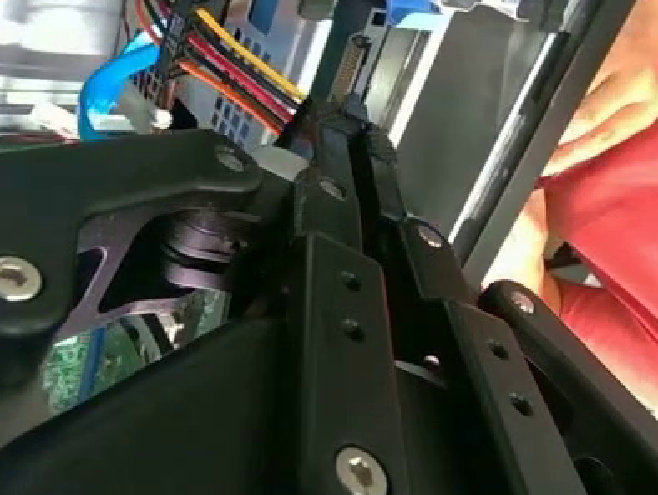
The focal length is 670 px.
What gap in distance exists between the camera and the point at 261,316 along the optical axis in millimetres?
91

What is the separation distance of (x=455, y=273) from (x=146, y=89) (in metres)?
0.19

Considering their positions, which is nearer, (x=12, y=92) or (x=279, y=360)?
(x=279, y=360)

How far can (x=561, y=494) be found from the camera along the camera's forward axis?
2.97 inches

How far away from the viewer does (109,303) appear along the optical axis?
10.1cm

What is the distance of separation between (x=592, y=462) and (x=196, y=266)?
67 millimetres

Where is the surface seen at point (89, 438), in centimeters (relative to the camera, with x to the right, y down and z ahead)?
(-2.3, 1.8, 6.3)

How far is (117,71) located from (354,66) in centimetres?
6.9

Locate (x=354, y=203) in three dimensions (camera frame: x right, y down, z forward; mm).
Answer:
(5, -8, 123)

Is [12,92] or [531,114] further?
[12,92]

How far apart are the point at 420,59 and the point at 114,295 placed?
138 mm

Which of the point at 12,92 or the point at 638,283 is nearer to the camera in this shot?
the point at 12,92

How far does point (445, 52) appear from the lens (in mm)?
269

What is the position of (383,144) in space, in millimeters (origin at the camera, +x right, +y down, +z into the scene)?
(13, -24, 154)

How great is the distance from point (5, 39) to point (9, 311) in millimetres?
259

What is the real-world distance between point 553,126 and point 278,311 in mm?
177

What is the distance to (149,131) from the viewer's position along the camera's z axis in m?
0.27

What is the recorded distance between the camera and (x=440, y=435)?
0.09m

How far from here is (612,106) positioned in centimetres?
47.5

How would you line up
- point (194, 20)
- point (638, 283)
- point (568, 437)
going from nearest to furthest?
point (568, 437), point (194, 20), point (638, 283)

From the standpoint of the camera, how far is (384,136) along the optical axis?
6.20 inches

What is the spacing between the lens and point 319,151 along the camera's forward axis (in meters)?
0.13

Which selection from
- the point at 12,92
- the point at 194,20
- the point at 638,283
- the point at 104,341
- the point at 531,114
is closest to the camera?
the point at 194,20
